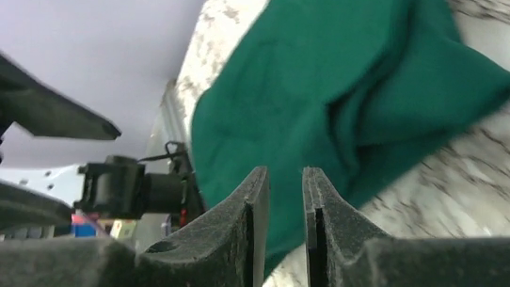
Query: Check: the dark green cloth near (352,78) lies to the left of the end effector? True or false?
Result: False.
Query: What's the along-axis gap between the gripper tips and the dark green cloth? Tell me briefly.
Result: I'd say 6.0 cm.
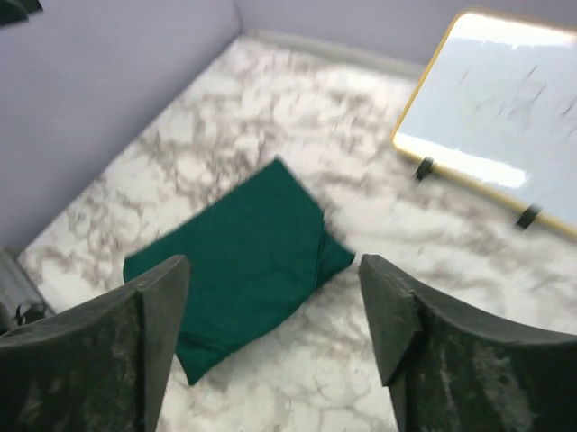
Query: Check: the dark green cloth near (261,251) lies to the left of the end effector? True or false?
Result: True.
Query: What's the along-axis gap between the gripper tips and the dark green cloth near (261,251)? Tell me briefly.
Result: I'd say 19.1 cm.
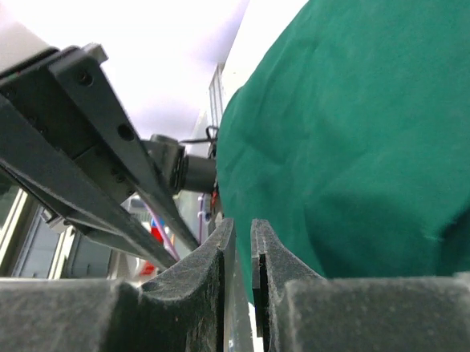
Query: Check: the dark green cloth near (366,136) lies to the left of the end effector? True or false?
Result: False.
Query: What's the along-axis gap between the gripper tips and the dark green cloth? Tell me briefly.
Result: I'd say 2.5 cm.
